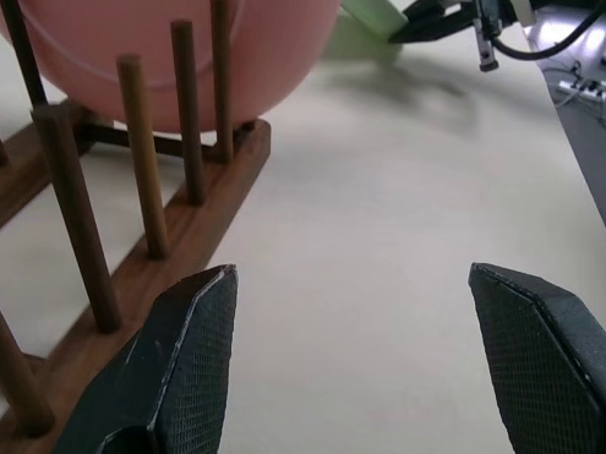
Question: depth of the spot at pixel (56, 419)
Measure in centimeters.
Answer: 14 cm

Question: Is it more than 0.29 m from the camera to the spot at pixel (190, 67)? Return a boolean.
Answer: false

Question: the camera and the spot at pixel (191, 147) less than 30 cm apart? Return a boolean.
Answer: true

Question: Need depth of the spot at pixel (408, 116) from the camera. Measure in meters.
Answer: 0.34 m

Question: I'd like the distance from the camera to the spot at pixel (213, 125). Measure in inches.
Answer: 10 in

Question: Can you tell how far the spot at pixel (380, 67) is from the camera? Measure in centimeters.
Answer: 40 cm

